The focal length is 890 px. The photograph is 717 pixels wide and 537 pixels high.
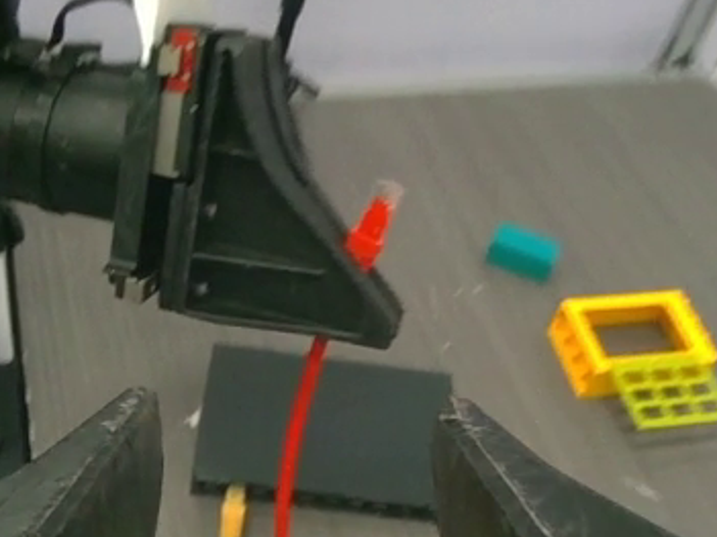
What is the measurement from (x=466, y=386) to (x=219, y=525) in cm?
19.8

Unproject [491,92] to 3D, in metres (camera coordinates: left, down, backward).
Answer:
(-0.125, -0.167, -0.859)

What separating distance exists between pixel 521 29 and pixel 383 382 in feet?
1.643

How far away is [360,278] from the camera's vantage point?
1.053ft

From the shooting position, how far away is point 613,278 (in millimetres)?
710

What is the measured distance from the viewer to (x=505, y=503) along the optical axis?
9.4 centimetres

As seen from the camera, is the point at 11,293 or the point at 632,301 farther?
the point at 632,301

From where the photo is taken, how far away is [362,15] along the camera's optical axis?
84.9cm

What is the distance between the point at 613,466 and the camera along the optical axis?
1.915 feet

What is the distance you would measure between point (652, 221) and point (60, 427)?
51.2 centimetres

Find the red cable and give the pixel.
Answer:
[284, 489]

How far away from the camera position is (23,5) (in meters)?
0.732

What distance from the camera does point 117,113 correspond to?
308 millimetres

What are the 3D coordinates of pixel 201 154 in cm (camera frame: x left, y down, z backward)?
(5.3, -3.8, -29.8)

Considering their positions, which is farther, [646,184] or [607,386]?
[646,184]

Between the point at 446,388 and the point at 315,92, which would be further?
the point at 315,92

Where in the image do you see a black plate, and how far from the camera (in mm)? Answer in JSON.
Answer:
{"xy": [325, 429], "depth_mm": 533}

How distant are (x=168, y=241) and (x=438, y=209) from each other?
44.3cm

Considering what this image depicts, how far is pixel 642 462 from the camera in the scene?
0.592 meters
